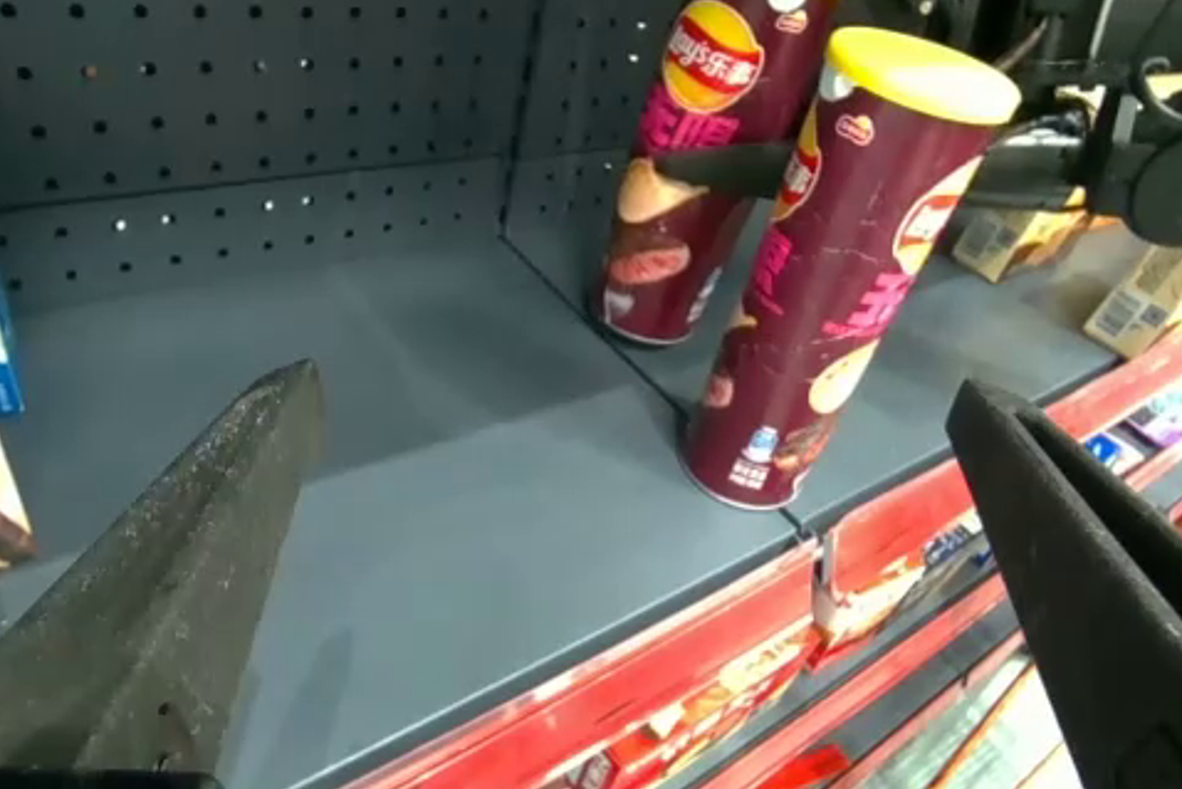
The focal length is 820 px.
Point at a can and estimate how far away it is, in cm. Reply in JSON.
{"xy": [913, 102], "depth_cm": 26.7}
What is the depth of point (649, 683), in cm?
34.5
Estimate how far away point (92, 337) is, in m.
0.395
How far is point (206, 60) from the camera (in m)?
0.375
